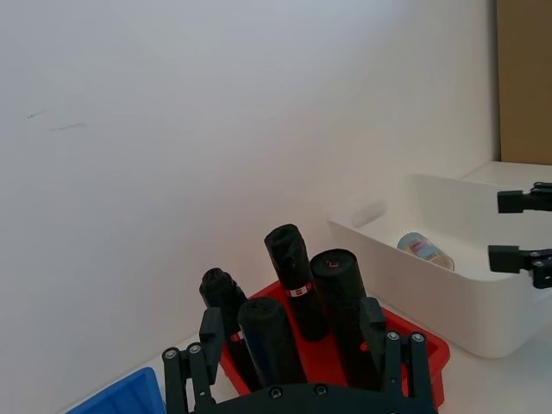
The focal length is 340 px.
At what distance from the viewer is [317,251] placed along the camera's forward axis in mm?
624

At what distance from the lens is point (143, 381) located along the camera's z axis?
38.7 cm

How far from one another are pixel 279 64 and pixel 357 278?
14.14 inches

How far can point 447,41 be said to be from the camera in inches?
26.55

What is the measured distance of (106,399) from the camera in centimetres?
37.1

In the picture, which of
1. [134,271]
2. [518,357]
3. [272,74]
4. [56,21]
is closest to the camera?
[518,357]

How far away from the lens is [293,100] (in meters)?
0.545

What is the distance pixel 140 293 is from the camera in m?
0.483

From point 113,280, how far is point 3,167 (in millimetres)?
189

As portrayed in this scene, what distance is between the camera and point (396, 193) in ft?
1.982

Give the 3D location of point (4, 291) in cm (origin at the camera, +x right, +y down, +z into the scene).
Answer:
(-32.8, 10.8, 40.5)

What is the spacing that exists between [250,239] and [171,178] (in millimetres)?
160

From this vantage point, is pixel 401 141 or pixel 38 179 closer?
pixel 38 179

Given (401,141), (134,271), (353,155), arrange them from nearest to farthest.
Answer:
1. (134,271)
2. (353,155)
3. (401,141)

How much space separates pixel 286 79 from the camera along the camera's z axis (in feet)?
1.751

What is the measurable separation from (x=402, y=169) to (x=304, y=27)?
0.332 m

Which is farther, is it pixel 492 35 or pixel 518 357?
pixel 492 35

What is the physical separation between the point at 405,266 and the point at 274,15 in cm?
40.2

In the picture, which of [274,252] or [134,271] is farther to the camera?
[134,271]

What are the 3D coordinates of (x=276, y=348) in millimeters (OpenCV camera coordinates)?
(-1, 120, 278)

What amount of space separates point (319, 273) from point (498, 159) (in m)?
0.730

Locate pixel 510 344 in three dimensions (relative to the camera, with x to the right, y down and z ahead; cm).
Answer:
(23.4, 14.3, 33.9)

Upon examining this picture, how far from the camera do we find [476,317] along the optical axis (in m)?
0.332
